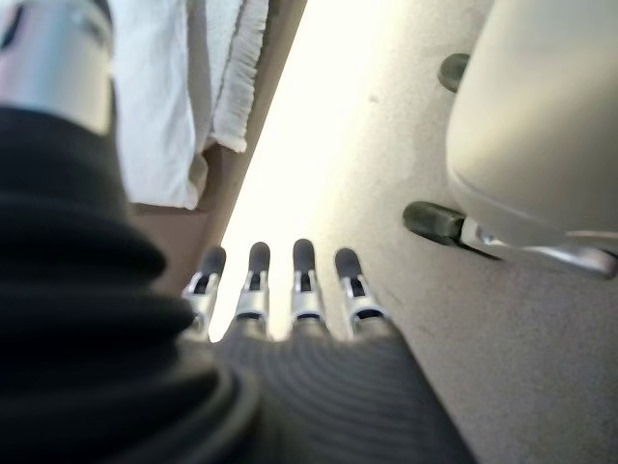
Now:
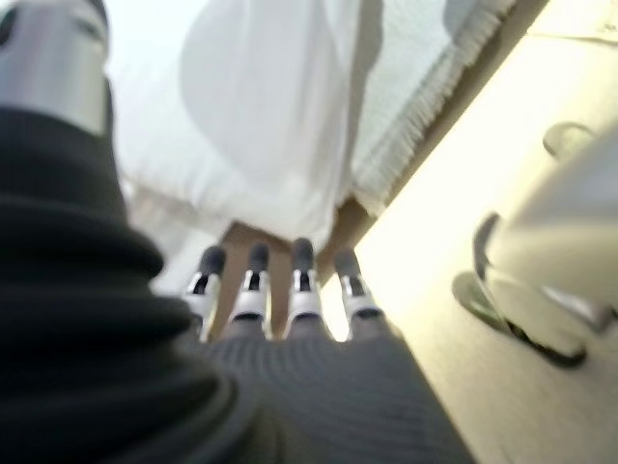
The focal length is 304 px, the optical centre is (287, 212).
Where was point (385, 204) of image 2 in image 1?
[247, 140]
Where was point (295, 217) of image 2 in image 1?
[165, 173]
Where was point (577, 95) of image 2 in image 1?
[374, 3]
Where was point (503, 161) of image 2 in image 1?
[334, 77]
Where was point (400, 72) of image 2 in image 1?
[211, 18]
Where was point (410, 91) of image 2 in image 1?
[228, 34]
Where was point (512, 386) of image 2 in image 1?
[371, 243]
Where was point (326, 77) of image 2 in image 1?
[138, 40]
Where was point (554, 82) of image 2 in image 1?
out of view
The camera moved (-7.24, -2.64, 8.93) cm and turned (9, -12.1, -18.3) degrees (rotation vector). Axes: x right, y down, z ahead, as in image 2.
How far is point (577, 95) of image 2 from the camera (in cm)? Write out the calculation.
Match in image 1: (374, 3)
Lens distortion: too large to triangulate
Depth ≈ 52.6 cm
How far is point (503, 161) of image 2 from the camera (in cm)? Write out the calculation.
Match in image 1: (334, 77)
Lens distortion: too large to triangulate
Depth ≈ 53.5 cm
